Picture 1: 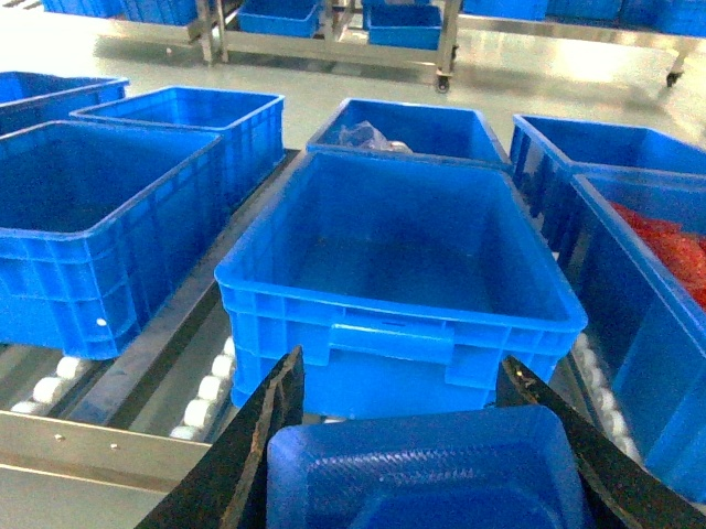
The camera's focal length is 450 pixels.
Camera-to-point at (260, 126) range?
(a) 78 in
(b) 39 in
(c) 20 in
(b) 39 in
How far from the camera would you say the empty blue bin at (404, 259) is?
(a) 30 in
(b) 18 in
(a) 30 in
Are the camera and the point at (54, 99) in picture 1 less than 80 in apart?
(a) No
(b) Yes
(b) Yes
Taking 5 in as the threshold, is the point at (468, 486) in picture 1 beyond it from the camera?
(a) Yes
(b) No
(b) No
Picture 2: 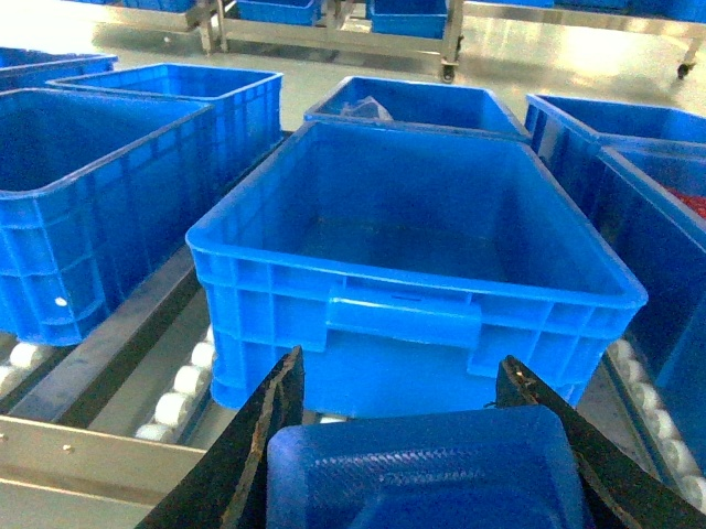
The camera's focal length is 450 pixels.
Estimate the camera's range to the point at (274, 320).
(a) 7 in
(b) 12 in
(b) 12 in
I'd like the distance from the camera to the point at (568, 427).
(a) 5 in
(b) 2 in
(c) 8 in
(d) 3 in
(d) 3 in
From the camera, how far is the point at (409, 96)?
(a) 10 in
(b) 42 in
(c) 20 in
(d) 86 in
(b) 42 in
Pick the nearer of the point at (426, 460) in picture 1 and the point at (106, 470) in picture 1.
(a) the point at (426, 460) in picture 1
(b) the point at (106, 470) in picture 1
(a) the point at (426, 460) in picture 1
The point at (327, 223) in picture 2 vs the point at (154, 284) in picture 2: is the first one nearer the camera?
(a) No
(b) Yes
(a) No
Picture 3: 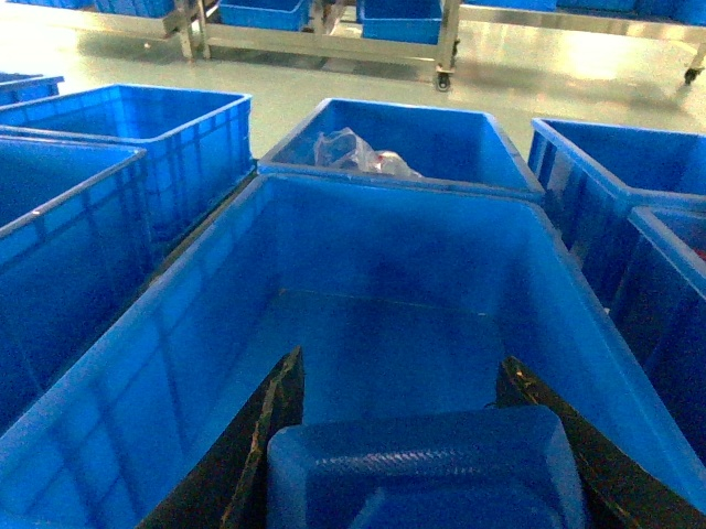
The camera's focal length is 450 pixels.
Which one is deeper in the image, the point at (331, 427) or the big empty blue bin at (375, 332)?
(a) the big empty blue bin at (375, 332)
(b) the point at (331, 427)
(a) the big empty blue bin at (375, 332)
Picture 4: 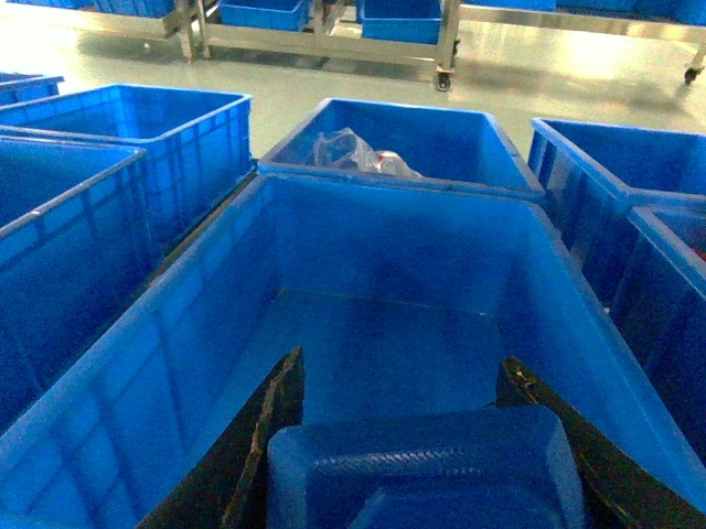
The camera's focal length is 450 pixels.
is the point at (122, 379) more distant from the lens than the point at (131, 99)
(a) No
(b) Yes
(a) No
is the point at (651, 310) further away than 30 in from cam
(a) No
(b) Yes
(a) No
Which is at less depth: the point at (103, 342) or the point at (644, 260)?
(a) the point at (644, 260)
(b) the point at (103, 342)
(b) the point at (103, 342)
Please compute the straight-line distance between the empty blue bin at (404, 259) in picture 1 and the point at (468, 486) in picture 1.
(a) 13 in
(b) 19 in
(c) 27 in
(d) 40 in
(c) 27 in
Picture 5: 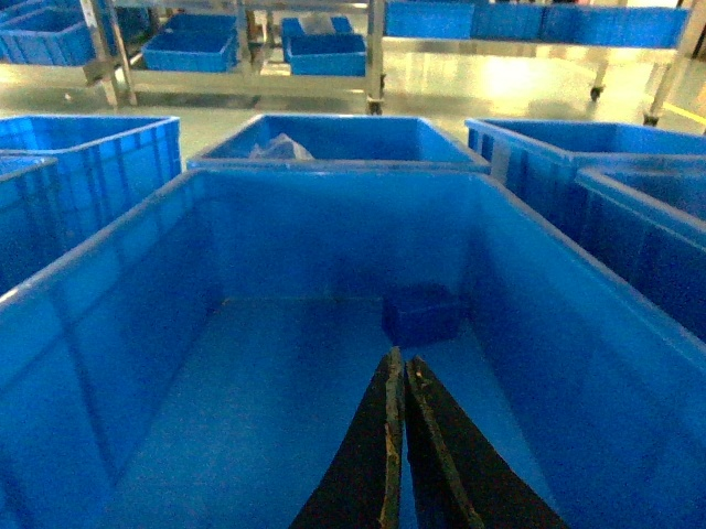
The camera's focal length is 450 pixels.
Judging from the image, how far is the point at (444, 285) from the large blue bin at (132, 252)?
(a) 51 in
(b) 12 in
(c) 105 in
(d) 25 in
(b) 12 in
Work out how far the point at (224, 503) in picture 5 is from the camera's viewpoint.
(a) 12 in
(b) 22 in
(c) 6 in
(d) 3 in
(a) 12 in
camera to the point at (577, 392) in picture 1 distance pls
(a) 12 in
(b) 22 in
(b) 22 in
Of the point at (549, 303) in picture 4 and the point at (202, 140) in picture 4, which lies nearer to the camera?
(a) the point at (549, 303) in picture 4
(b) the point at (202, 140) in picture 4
(a) the point at (549, 303) in picture 4
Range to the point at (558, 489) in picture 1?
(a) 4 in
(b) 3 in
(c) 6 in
(b) 3 in
